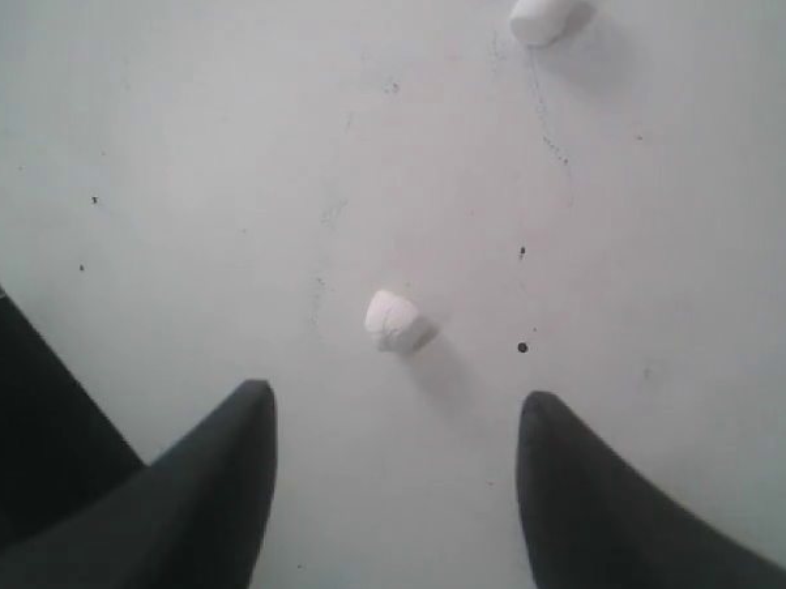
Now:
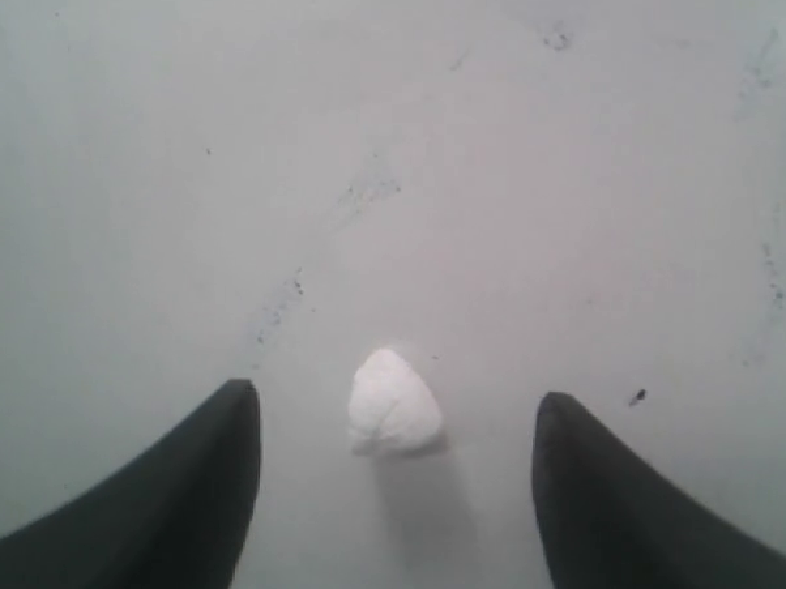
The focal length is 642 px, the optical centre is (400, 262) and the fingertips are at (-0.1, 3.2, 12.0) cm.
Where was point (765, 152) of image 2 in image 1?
[520, 91]
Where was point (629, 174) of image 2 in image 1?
[459, 137]
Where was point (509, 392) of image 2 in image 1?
[452, 281]
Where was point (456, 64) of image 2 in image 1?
[348, 125]
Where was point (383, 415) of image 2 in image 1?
[384, 319]
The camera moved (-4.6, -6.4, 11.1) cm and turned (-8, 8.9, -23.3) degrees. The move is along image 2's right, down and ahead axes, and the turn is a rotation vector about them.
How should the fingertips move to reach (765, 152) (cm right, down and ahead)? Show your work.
Same point in image 1: (520, 91)
Lens distortion: small
Corrected for the turn = (520, 91) rotated by (8, -8.9, 23.3) degrees = (501, 42)
Disparity in x = 501 - 765 = -264 px
Pixels from centre = 501 - 400 = 101 px
Depth = (focal length · move right - pixels from centre · move ahead) / disparity = (642 · (-4.6) - 101 · 11.1) / (-264) = (-2953.2 - 1121.1) / (-264) = -4074.3 / (-264) = 15.4 cm
Right of the camera ≈ 8.6 cm
Down from the camera ≈ -2.6 cm
From the fingertips = (right, down, depth) - fingertips = (8.6, -2.6, 15.4) - (-0.1, 3.2, 12.0) = (8.7, -5.8, 3.4) cm
Would closing now pinch that exact spot? no
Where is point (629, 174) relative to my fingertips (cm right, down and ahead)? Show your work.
Same point in image 1: (459, 137)
Lens distortion: small
Corrected for the turn = (459, 137) rotated by (8, -8.9, 23.3) degrees = (426, 59)
Disparity in x = 426 - 629 = -203 px
Pixels from centre = 426 - 400 = 26 px
Depth = (focal length · move right - pixels from centre · move ahead) / disparity = (642 · (-4.6) - 26 · 11.1) / (-203) = (-2953.2 - 288.6) / (-203) = -3241.8 / (-203) = 16.0 cm
Right of the camera = (x - centre x) · depth / focal length = (629 - 400) · 16.0 / 642 = 5.7 cm
Down from the camera = (y - centre y) · depth / focal length = (174 - 262) · 16.0 / 642 = -2.2 cm
From the fingertips = (right, down, depth) - fingertips = (5.7, -2.2, 16.0) - (-0.1, 3.2, 12.0) = (5.8, -5.4, 4.0) cm
Would closing now pinch that exact spot? no
